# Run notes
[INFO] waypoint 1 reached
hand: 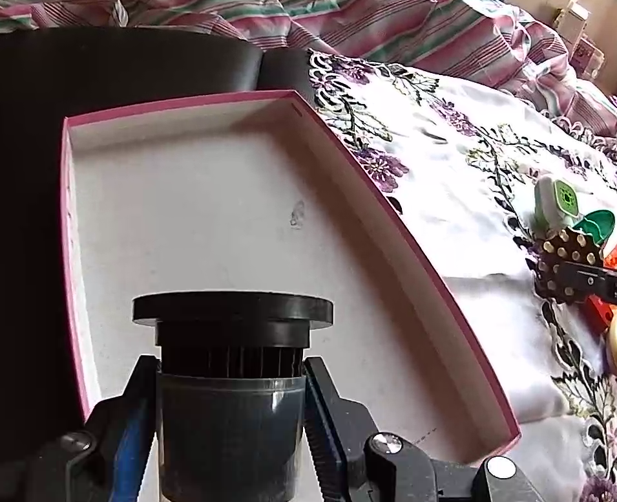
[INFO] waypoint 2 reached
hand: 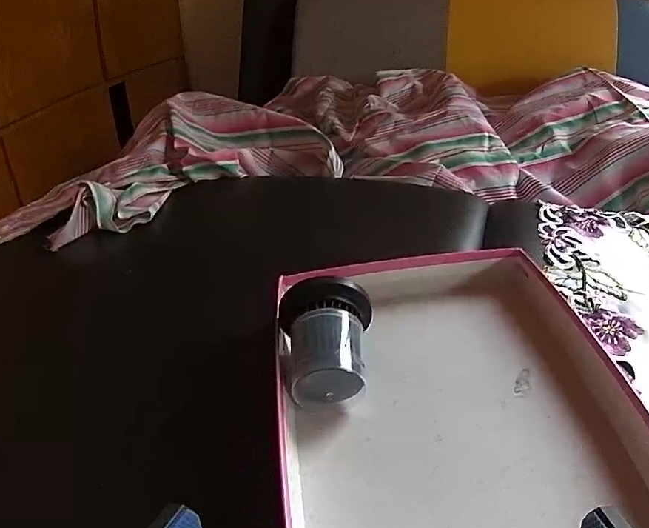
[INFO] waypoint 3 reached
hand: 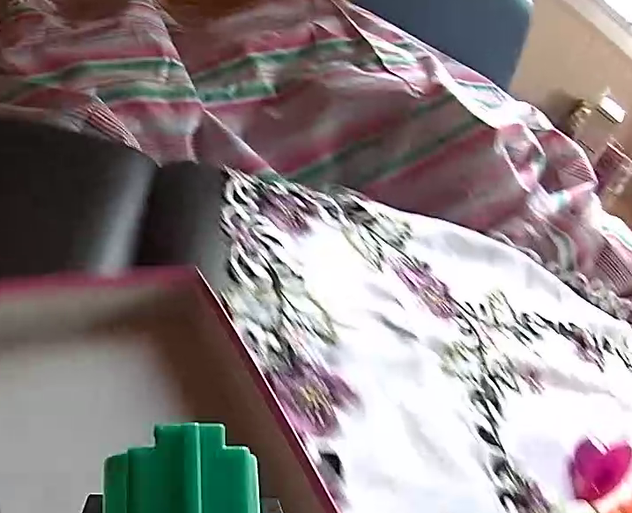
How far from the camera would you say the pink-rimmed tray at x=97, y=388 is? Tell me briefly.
9.2 inches.

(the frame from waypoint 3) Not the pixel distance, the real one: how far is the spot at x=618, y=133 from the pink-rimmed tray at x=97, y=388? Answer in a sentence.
It's about 49.3 inches.

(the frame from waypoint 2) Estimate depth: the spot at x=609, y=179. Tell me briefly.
Around 23.9 inches.

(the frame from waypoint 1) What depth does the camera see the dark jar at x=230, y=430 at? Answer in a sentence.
It's 3.4 inches away.

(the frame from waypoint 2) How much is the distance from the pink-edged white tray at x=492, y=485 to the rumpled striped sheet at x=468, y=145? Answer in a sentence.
My estimate is 22.7 inches.

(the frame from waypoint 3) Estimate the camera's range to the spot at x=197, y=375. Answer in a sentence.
I'd estimate 10.4 inches.

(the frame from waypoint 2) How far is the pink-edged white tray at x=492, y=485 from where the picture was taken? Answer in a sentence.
It's roughly 7.7 inches from the lens.

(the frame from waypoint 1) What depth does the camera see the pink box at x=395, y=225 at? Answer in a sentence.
I'd estimate 9.5 inches.

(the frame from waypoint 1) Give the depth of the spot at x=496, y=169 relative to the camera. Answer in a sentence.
It's about 16.0 inches away.

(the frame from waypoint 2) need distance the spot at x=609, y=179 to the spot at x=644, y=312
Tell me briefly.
15.4 inches or so.

